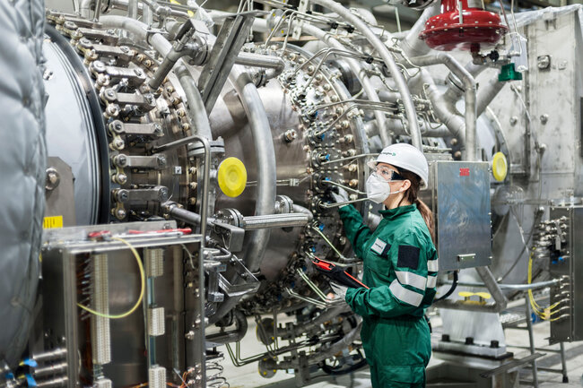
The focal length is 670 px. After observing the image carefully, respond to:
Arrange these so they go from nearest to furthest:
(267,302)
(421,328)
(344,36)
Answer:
1. (421,328)
2. (267,302)
3. (344,36)

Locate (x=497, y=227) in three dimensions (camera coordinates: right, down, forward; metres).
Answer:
(1.44, 0.23, 4.71)

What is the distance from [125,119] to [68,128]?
207mm

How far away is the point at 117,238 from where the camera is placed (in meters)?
1.73

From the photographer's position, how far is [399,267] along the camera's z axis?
2.57 meters

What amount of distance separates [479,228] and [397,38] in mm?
1264

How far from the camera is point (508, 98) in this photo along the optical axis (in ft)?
15.9

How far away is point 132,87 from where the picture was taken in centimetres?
238

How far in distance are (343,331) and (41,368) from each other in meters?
2.19

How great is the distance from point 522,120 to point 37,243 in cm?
390

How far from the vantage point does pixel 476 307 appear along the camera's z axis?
434cm

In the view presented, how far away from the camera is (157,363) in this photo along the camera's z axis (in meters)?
1.93

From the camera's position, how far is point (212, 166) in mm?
2471

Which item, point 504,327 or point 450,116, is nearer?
point 450,116

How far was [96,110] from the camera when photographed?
226 cm

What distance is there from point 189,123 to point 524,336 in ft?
15.6

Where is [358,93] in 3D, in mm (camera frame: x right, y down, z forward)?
(346, -520, 3488)

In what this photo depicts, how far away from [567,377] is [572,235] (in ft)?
3.58

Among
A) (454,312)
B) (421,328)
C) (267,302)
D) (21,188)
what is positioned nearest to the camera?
(21,188)

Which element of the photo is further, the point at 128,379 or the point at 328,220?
the point at 328,220

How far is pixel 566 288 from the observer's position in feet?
14.5

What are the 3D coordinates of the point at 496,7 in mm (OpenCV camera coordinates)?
(2665, -2426, 8766)
